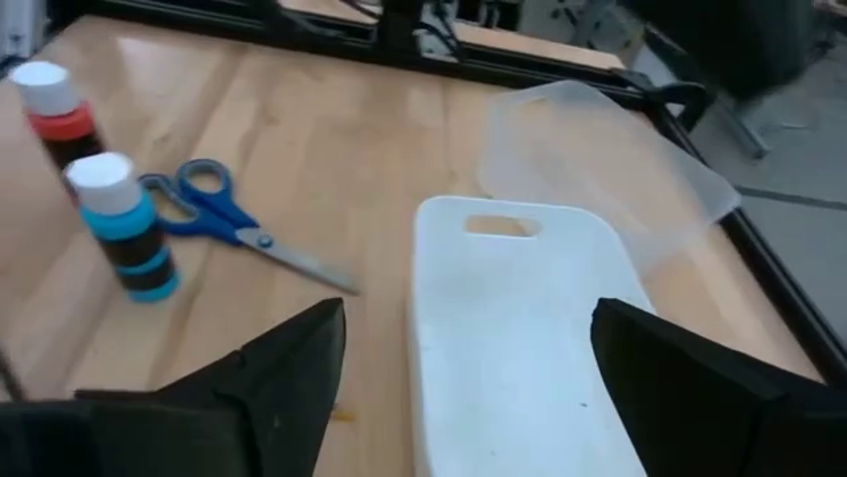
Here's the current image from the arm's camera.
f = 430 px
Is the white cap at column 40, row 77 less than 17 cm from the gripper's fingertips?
nope
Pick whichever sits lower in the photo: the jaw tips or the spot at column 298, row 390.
the spot at column 298, row 390
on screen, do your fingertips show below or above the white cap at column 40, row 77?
below
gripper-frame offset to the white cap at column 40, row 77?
left: 24.1 cm; up: 5.8 cm; forward: 17.4 cm
